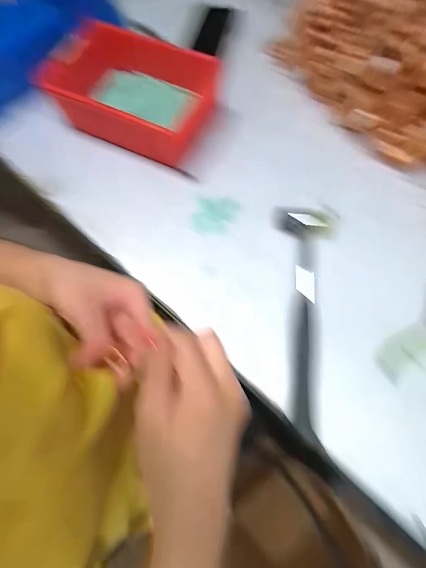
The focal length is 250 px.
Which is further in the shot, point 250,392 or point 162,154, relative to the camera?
point 162,154

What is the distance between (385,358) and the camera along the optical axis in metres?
0.265

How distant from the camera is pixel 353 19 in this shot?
28.9 centimetres

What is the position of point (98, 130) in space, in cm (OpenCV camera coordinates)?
(-15.5, -20.7, 33.7)

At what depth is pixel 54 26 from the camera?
34.4 centimetres

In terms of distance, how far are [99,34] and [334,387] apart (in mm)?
537

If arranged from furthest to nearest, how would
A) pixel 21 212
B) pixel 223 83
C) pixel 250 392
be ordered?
1. pixel 21 212
2. pixel 223 83
3. pixel 250 392

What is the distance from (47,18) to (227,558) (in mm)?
1167

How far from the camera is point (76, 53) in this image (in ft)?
1.064

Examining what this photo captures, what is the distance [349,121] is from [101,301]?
1.228 ft

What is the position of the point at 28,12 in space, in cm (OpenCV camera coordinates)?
(-25.5, -37.6, 34.6)

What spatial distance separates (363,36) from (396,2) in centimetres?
3.3

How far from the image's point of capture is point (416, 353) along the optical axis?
0.849 ft

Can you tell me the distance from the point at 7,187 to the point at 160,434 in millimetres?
990

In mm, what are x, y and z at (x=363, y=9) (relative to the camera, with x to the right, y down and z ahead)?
(166, -304, 275)

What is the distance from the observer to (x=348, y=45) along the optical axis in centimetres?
30.0

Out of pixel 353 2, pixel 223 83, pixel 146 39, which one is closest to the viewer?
pixel 353 2

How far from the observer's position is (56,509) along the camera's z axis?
17.1cm

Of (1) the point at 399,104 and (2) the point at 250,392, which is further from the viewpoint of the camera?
(1) the point at 399,104

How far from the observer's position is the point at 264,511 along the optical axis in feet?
2.076

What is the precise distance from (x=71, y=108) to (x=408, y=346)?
19.04 inches

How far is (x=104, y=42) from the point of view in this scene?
348 mm
